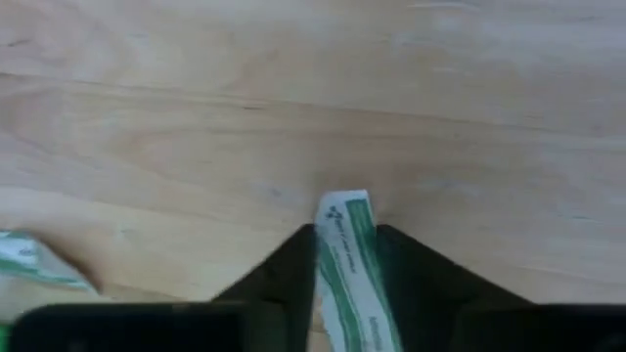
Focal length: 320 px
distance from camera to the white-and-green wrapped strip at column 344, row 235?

10.5 centimeters

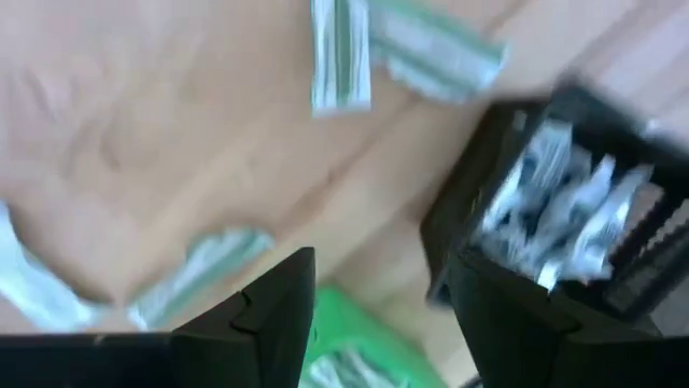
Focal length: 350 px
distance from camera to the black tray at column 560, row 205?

18.4 centimeters

